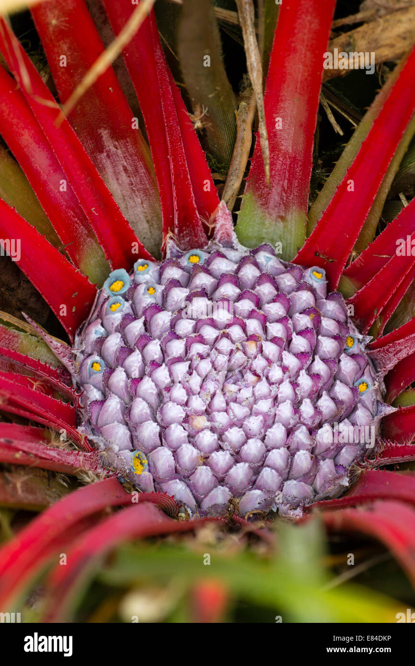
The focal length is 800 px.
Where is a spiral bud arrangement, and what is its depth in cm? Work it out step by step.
Pixel: (228, 381)
Edges: (85, 327), (372, 434)
Size in the image = sqrt((372 - 85)**2 + (434 - 327)**2) = 306 px
Physical size ~ 6.5 cm
Depth = focal length * physical size / size in the image = 800 * 6.5 / 306 = 17.0 cm
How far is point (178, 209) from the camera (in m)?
0.186
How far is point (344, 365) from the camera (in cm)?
17.4
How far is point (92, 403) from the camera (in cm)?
17.2
